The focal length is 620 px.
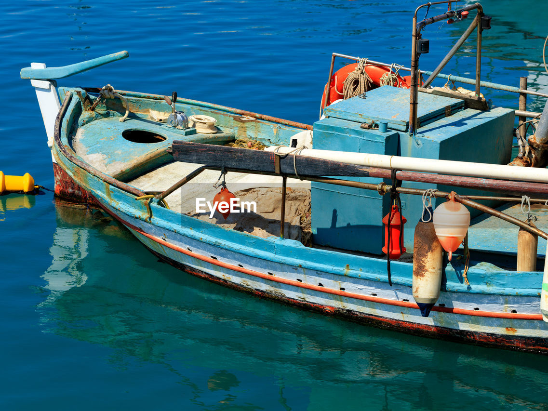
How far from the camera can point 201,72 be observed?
60.0 feet

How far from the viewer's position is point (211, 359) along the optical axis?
23.7 feet

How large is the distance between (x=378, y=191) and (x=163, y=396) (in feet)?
10.4

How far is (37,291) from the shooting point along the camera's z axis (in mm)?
8686

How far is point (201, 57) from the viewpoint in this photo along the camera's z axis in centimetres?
1969

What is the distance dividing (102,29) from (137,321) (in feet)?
58.1

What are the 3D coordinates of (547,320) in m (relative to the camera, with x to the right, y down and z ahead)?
(2.67, 1.12, 6.00)

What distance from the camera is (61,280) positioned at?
8.95 metres

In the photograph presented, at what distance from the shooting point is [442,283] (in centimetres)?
656

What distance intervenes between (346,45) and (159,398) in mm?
16272

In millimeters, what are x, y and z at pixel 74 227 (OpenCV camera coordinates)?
(-3403, 370, 10506)

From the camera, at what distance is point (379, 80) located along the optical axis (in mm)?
10094

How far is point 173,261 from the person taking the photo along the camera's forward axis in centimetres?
894

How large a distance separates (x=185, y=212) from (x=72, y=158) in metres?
2.08

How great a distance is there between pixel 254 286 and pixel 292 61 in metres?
12.5

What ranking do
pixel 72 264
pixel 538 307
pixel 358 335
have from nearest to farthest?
pixel 538 307
pixel 358 335
pixel 72 264

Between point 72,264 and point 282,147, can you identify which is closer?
point 282,147

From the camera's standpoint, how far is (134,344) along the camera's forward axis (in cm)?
749

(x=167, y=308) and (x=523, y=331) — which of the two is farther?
(x=167, y=308)

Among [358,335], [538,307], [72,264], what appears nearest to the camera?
[538,307]

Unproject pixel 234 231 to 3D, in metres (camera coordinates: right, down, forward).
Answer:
(-0.49, 0.32, 7.65)

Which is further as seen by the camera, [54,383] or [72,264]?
[72,264]

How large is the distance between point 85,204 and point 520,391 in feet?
25.5
